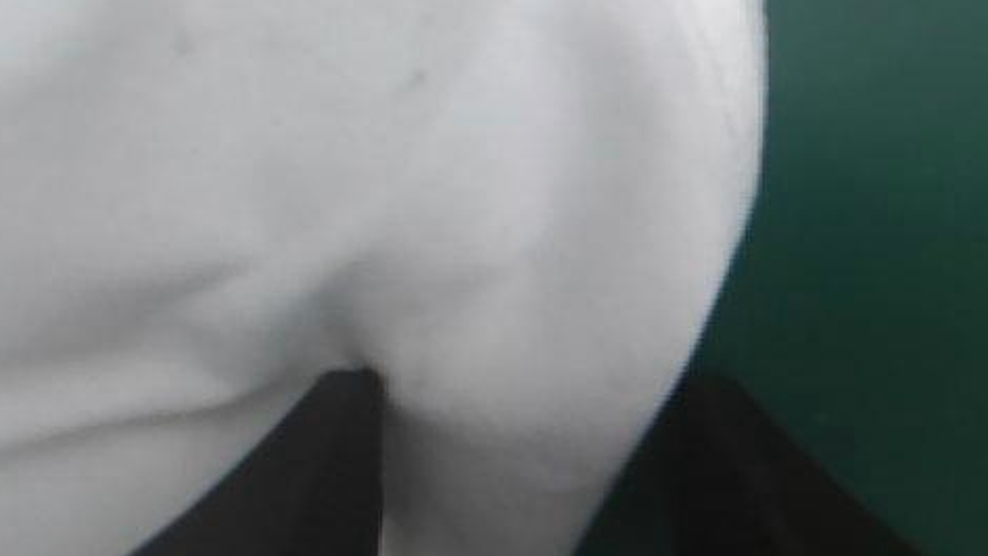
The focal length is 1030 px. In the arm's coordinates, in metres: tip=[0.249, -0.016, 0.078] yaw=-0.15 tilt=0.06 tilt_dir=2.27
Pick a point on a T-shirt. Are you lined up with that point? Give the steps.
T-shirt: pixel (270, 38)
Going straight down, the gripper lands at: (529, 448)
Offset right in the image: about -0.029 m
Offset up in the image: about 0.048 m
Image right, in the arm's axes = (cos(yaw), sin(yaw)) = (cos(-0.15), sin(-0.15)) = (0.989, -0.149)
Image up, in the arm's axes = (-sin(yaw), cos(yaw)) = (0.149, 0.989)
Move = offset right * image right + offset up * image up = -0.029 * (0.989, -0.149) + 0.048 * (0.149, 0.989) = (-0.022, 0.052) m
Target = tip + move = (0.249, -0.016) + (-0.022, 0.052) = (0.227, 0.036) m
Distance to move = sqrt((-0.022)^2 + 0.052^2) = 0.056 m
Lined up (within 0.02 m)? 0.056 >= 0.02, so no
